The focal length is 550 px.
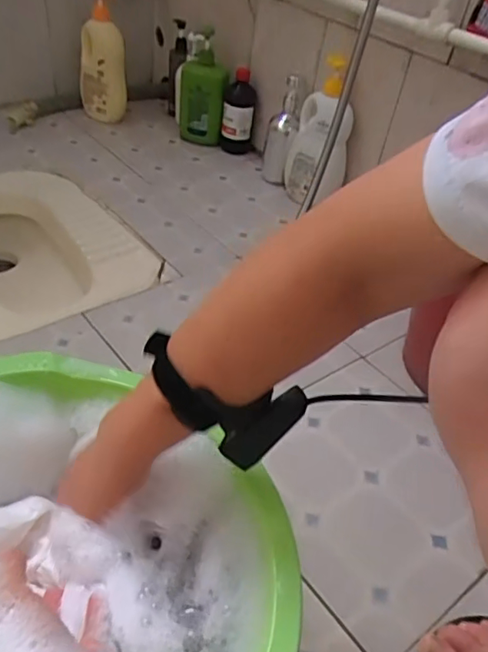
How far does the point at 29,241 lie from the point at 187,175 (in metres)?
0.353

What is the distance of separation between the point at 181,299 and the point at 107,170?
17.54 inches

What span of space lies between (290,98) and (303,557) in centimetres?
83.1

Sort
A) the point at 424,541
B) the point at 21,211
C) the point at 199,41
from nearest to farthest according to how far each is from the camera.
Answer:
the point at 424,541
the point at 21,211
the point at 199,41

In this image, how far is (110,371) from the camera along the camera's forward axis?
0.493 m

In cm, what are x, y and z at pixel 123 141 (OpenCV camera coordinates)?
(-27.3, -41.6, 124.7)

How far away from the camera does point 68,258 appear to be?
97.6 cm

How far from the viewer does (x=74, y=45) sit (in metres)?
1.328

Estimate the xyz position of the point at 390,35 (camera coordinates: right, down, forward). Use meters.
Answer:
(0.232, -0.462, 0.899)

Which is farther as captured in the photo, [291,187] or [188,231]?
[291,187]

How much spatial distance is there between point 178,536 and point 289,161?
34.00 inches

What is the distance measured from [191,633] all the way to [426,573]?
31.3cm

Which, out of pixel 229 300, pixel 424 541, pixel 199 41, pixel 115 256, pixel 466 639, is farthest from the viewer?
pixel 199 41

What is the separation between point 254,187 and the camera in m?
1.166

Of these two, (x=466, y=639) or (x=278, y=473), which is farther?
(x=278, y=473)

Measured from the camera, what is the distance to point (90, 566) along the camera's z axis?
0.399 meters

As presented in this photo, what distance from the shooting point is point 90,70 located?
127.2cm

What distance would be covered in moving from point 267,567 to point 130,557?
10.7 centimetres

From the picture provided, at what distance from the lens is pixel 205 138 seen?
4.181 feet

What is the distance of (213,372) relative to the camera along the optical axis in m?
0.350

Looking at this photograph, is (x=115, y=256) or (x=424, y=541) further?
(x=115, y=256)

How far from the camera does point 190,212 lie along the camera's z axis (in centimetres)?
106.8

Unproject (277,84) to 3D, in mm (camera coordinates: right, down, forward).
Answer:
(81, -581, 1347)
